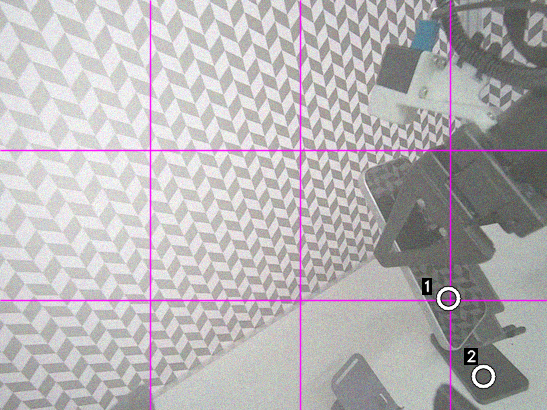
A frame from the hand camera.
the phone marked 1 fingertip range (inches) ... 7
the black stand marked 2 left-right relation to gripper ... right
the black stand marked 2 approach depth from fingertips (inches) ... 7
